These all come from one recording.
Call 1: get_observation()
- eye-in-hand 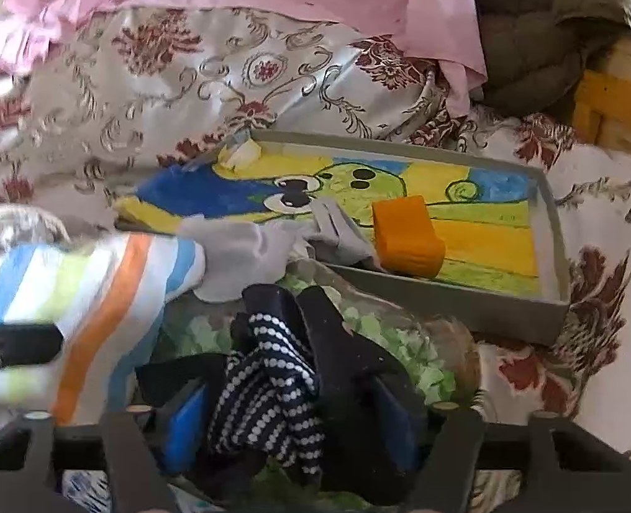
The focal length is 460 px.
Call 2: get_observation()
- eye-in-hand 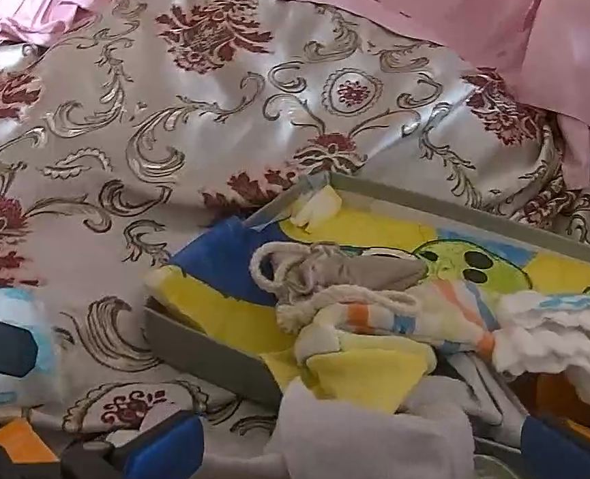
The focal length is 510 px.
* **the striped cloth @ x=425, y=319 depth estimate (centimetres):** 22.9
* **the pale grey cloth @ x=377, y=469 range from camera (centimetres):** 13.0
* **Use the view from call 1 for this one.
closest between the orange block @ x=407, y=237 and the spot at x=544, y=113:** orange block @ x=407, y=237
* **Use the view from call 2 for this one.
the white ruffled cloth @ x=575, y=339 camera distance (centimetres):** 20.9
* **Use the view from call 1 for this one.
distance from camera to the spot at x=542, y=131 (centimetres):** 50.6
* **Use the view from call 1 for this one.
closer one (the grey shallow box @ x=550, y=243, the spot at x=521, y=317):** spot at x=521, y=317
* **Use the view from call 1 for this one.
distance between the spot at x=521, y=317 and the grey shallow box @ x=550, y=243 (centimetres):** 11.6
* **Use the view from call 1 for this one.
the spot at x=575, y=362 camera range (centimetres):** 26.5
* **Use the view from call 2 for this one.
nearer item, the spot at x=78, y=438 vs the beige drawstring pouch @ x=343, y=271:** spot at x=78, y=438
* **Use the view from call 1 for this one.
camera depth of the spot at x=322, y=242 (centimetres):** 29.5
